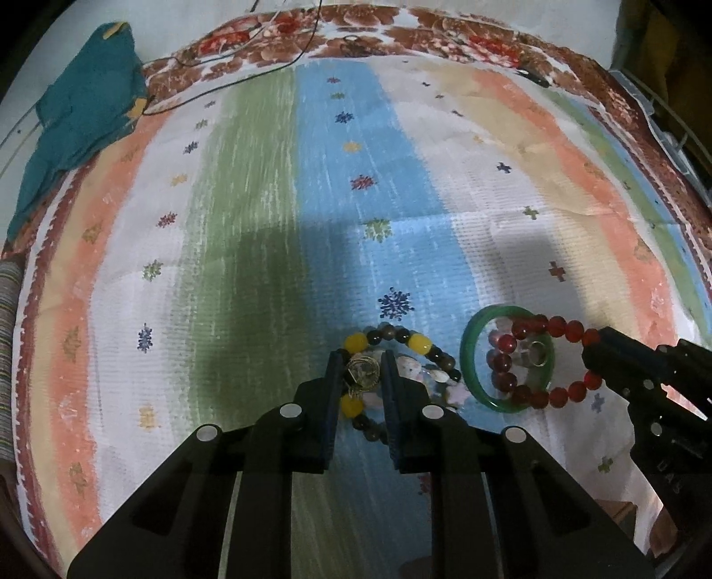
Query: Camera-to-point [473, 303] range?
1. 1.9 inches
2. 6.9 inches
3. 1.0 inches
4. 3.6 inches
Result: 2
Query: I'd like the distance from the camera to point [148, 209].
1. 4.9 inches
2. 8.2 inches
3. 13.8 inches
Result: 2
Query: In this picture, how far from the camera is point [214, 416]?
1. 2.9 inches
2. 1.5 inches
3. 5.5 inches
4. 0.8 inches
Result: 3
